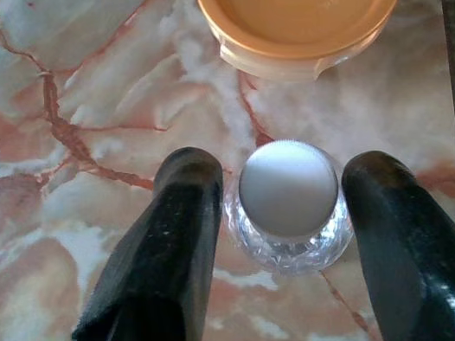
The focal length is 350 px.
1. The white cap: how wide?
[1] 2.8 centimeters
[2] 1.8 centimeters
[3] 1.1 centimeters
1
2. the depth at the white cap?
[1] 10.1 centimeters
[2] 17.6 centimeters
1
